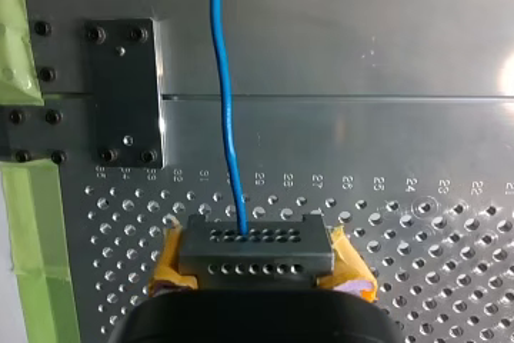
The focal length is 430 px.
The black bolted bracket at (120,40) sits 287 millimeters from the camera.
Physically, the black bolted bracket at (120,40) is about 98 millimeters in length.
